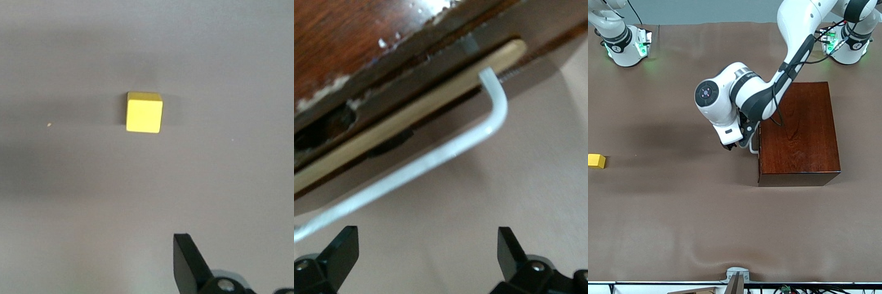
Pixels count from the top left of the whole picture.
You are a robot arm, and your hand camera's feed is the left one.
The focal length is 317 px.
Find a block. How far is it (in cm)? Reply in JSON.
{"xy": [144, 112], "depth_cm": 46.9}
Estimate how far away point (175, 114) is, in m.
0.512
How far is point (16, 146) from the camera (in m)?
0.552
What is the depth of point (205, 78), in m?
0.488
